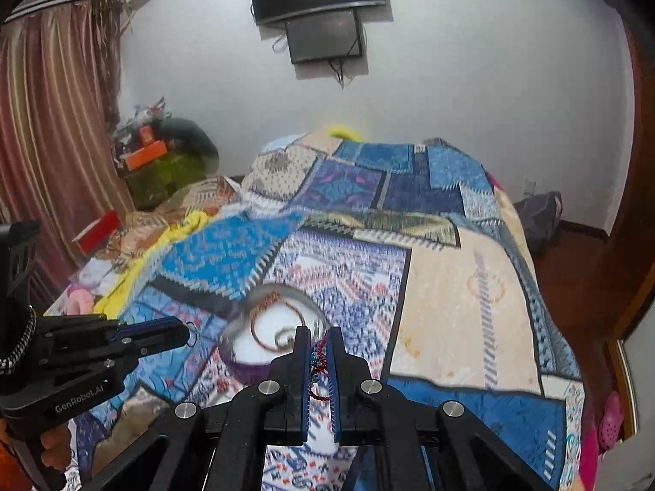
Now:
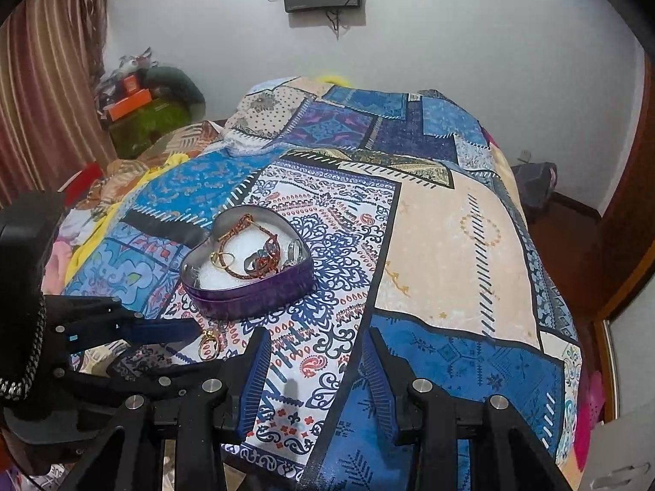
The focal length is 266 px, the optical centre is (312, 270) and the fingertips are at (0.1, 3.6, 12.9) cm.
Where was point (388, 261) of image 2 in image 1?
[401, 328]
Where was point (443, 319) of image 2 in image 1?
[451, 377]
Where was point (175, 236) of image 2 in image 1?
[205, 305]
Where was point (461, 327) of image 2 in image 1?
[466, 383]
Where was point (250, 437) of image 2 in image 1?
[286, 485]
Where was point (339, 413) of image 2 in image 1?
[360, 463]
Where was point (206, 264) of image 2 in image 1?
[240, 337]
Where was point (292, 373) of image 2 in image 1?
[320, 432]
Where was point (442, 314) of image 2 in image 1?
[450, 373]
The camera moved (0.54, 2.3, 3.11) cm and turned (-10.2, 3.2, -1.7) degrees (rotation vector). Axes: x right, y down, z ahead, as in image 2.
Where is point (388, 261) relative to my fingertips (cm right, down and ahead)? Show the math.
In image 1: (401, 328)
Lens distortion: too large to triangulate
Depth by eye ≈ 22.9 cm
Right of the camera ≈ 6.7 cm
Down from the camera ≈ -0.8 cm
From the fingertips = (right, down, depth) - fingertips = (6.7, -0.8, 22.9) - (0.1, 3.6, 12.9) = (6.6, -4.4, 10.0) cm
Between the fingers? no
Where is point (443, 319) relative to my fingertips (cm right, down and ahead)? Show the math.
In image 1: (451, 377)
Lens distortion: too large to triangulate
Depth by eye ≈ 18.9 cm
Right of the camera ≈ 10.3 cm
Down from the camera ≈ 3.9 cm
From the fingertips = (right, down, depth) - fingertips = (10.3, 3.9, 18.9) - (0.1, 3.6, 12.9) = (10.2, 0.3, 6.0) cm
Between the fingers? no
